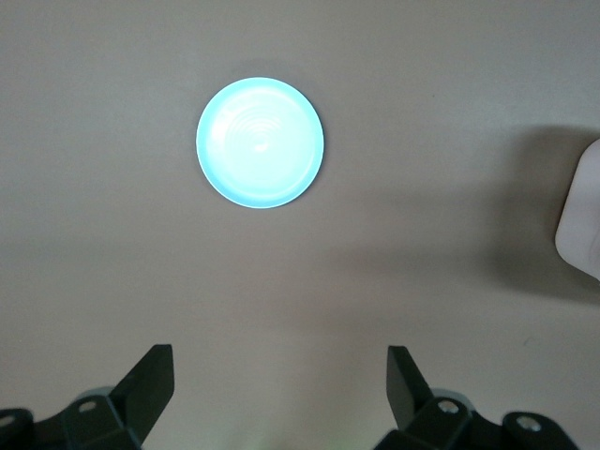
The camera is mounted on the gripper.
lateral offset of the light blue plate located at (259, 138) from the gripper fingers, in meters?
Roughly 0.055m left.
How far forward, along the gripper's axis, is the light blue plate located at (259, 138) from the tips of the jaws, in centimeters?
Something like 39.2cm.
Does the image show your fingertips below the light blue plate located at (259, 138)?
Yes.
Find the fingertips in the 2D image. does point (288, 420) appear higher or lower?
Point (288, 420) is lower in the 2D image.
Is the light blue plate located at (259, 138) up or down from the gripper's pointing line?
It's up in the gripper's frame.
